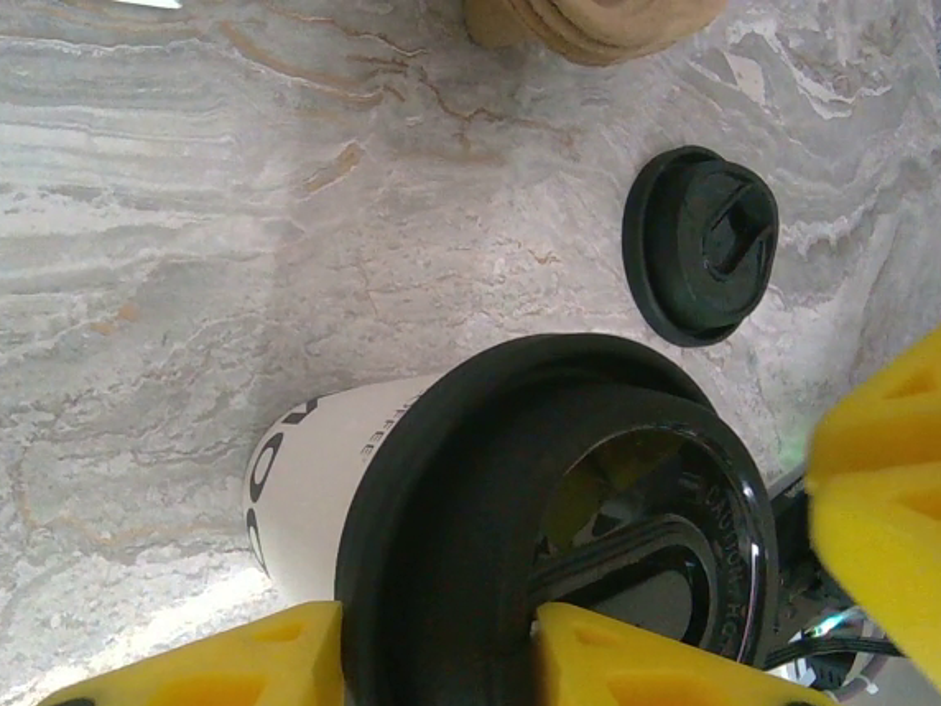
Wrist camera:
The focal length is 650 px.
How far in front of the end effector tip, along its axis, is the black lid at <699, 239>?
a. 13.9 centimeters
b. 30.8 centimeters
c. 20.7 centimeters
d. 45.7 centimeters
c.
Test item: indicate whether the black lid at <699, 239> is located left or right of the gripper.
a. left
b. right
b.
